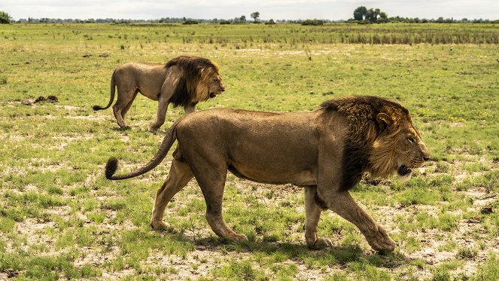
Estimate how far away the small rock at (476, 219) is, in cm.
825.8
